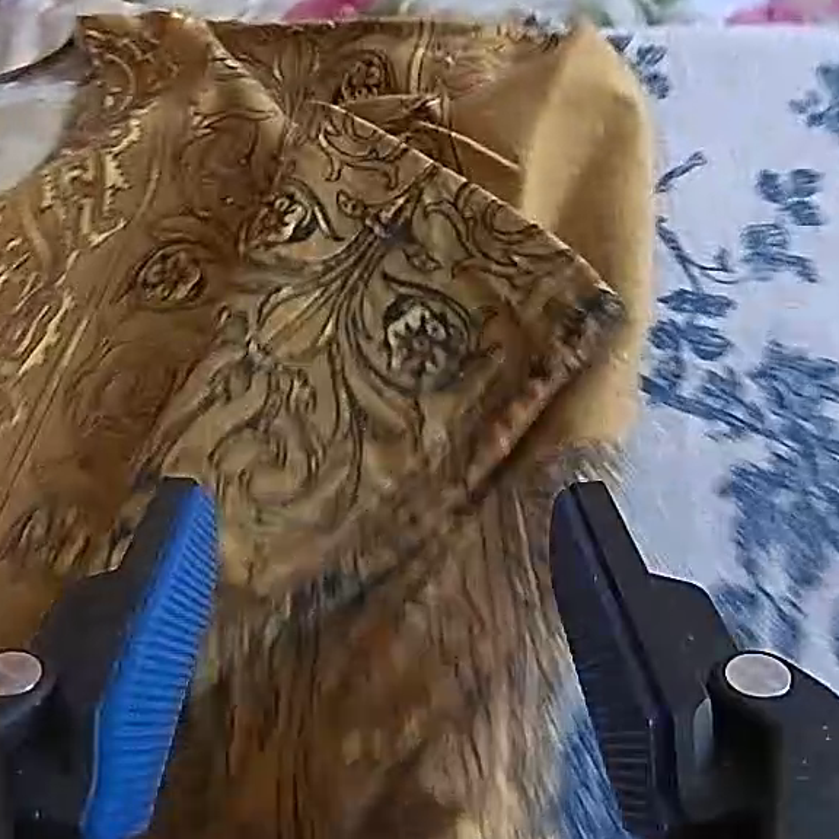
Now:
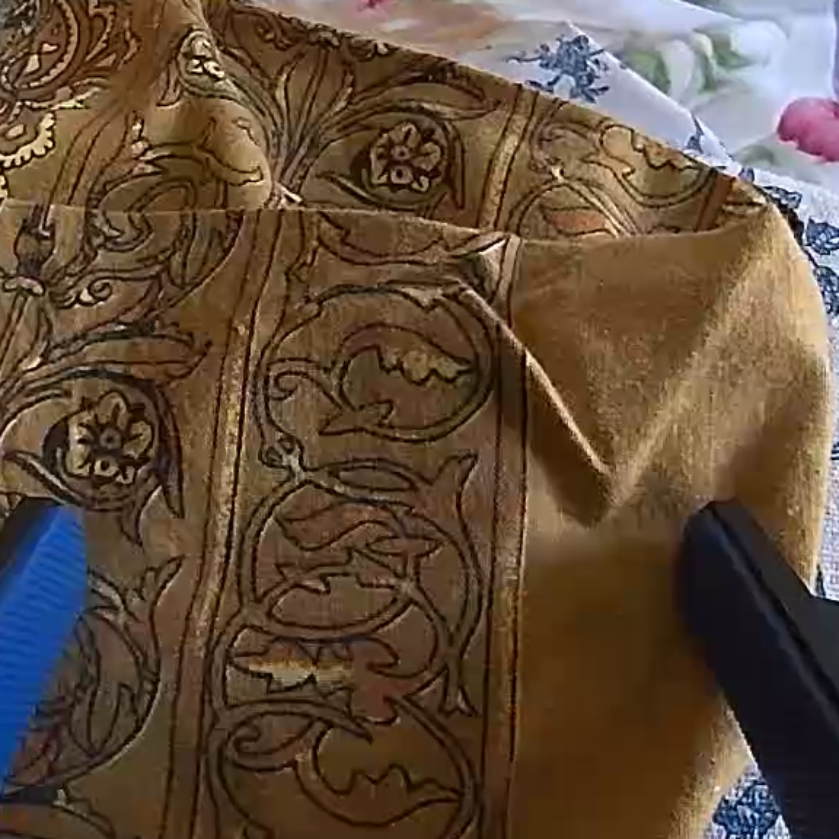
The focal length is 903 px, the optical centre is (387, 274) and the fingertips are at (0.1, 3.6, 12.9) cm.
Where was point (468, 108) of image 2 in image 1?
[392, 41]
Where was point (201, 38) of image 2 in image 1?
[218, 49]
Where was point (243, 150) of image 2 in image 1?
[263, 101]
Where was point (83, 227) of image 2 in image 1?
[175, 173]
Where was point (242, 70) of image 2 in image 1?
[249, 65]
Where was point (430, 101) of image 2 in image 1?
[368, 44]
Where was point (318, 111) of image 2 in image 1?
[303, 76]
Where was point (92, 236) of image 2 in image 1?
[182, 176]
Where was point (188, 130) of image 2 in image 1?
[225, 100]
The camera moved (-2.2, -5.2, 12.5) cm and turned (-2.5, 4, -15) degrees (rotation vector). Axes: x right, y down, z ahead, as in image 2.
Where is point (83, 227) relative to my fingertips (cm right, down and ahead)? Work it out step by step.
Match in image 1: (175, 173)
Lens distortion: small
With the camera's turn undone = (175, 173) rotated by (2.5, -4, 15) degrees = (146, 70)
Disparity in y = 70 - 227 = -157 px
Pixels from centre = 70 - 274 = -204 px
Depth = (focal length · move down - pixels from centre · move ahead) / disparity = (903 · (-5.2) - (-204) · 12.5) / (-157) = (-4695.6 - (-2550)) / (-157) = -2145.6 / (-157) = 13.7 cm
Right of the camera ≈ -4.8 cm
Down from the camera ≈ -0.7 cm
From the fingertips = (right, down, depth) - fingertips = (-4.8, -0.7, 13.7) - (0.1, 3.6, 12.9) = (-4.9, -4.3, 0.8) cm
If I closed now, would that point be between the fingertips? no
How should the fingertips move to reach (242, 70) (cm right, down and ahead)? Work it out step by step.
Match in image 1: (249, 65)
Lens distortion: too large to triangulate
Depth by eye ≈ 15.7 cm
Right of the camera = (x - centre x) · depth / focal length = (242 - 387) · 15.7 / 903 = -2.5 cm
Down from the camera = (y - centre y) · depth / focal length = (70 - 274) · 15.7 / 903 = -3.5 cm
From the fingertips = (right, down, depth) - fingertips = (-2.5, -3.5, 15.7) - (0.1, 3.6, 12.9) = (-2.6, -7.1, 2.8) cm
If I closed now, would that point be between the fingertips? no
